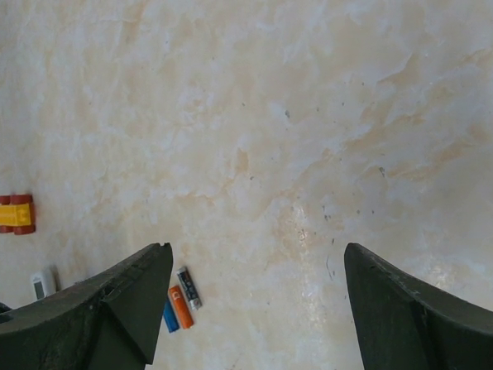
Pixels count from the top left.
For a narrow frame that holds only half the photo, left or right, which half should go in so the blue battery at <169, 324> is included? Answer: left
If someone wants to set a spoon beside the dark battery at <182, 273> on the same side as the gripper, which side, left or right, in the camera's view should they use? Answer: right
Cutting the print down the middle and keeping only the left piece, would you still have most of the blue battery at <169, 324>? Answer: yes
